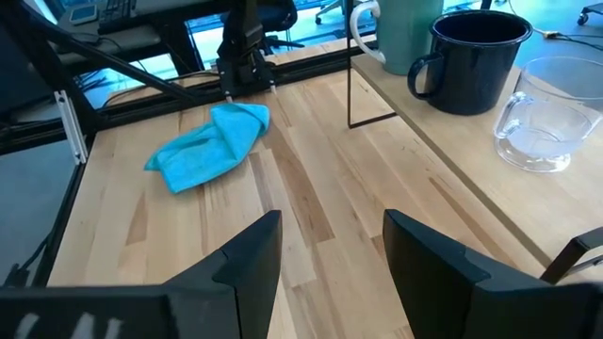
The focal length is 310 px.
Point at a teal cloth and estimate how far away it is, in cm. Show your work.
Pixel: (203, 153)
Edge pixels: (166, 181), (264, 105)
Span in the image = sqrt((264 - 166)**2 + (181 - 105)**2) = 124 px
Real span ~ 25.0 cm
Depth = focal length * real span / span in the image = 310 * 25.0 / 124 = 62.5 cm
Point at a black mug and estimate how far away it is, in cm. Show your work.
Pixel: (462, 79)
Edge pixels: (432, 39), (506, 77)
Span in the image = sqrt((506 - 432)**2 + (77 - 39)**2) = 83 px
Real span ~ 9.2 cm
Depth = focal length * real span / span in the image = 310 * 9.2 / 83 = 34.4 cm
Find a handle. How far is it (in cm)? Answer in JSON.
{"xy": [434, 56], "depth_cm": 33.8}
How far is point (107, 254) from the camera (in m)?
0.454
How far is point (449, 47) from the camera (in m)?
0.323
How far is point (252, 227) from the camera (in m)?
0.090
